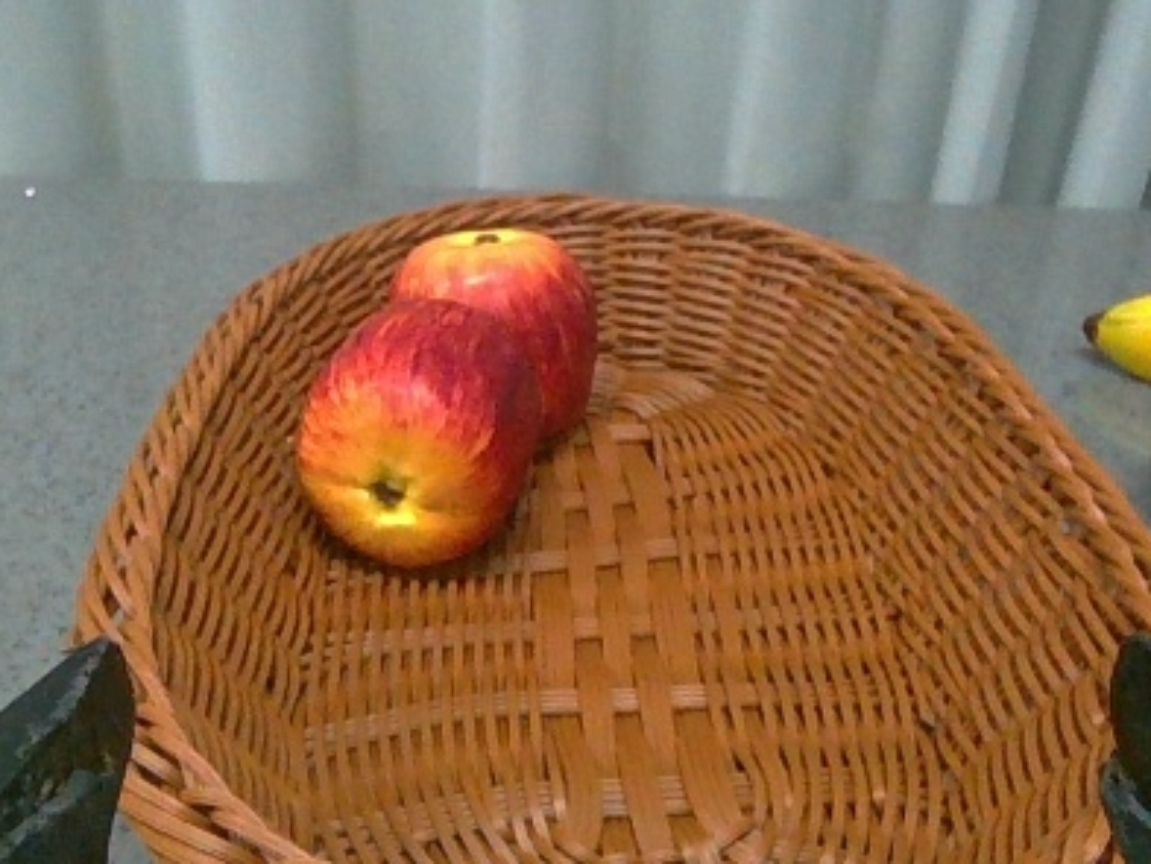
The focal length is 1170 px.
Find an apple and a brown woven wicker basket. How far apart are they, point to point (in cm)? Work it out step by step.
Apple: at (423, 411), depth ≈ 30.7 cm
Brown woven wicker basket: at (683, 792), depth ≈ 27.2 cm
Gap in the image plane ≈ 10.9 cm
Depth gap = 30.7 - 27.2 = 3.5 cm
Total distance = sqrt(gap in the image plane^2 + depth gap^2) = sqrt(10.9^2 + 3.5^2) = 11.4 cm
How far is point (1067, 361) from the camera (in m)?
0.50
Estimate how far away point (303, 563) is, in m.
0.33
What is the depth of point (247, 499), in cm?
32.4
